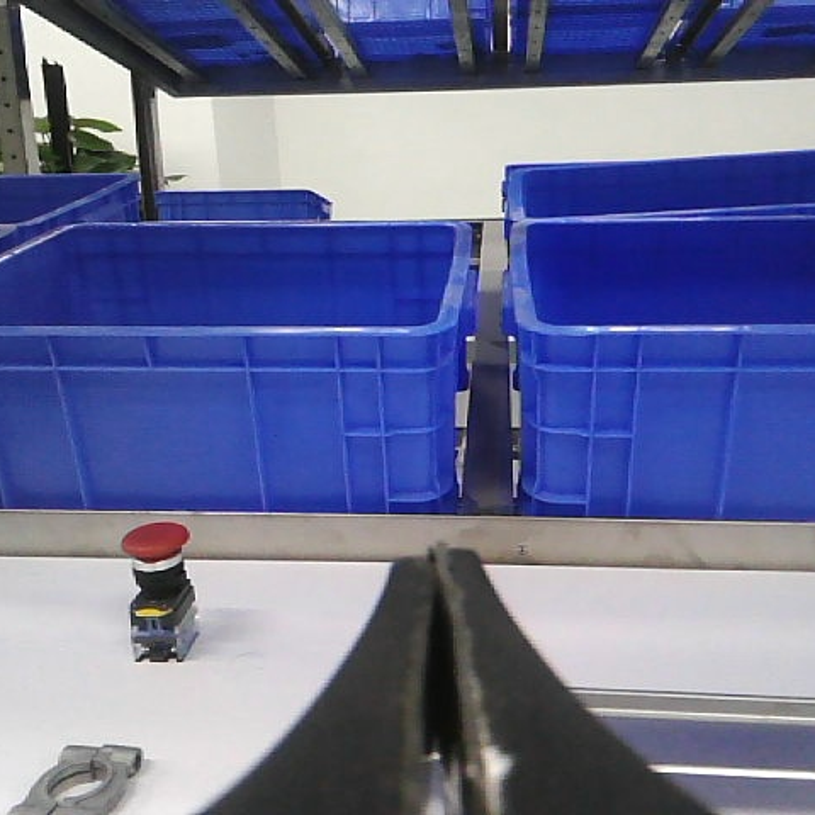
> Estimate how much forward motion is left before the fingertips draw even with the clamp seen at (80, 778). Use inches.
approximately 8.4 in
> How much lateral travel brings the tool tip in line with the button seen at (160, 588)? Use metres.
left: 0.158 m
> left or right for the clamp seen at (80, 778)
left
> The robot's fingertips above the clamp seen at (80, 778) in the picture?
yes
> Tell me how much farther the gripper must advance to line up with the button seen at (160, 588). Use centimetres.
approximately 32.1 cm
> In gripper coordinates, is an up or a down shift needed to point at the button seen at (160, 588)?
down
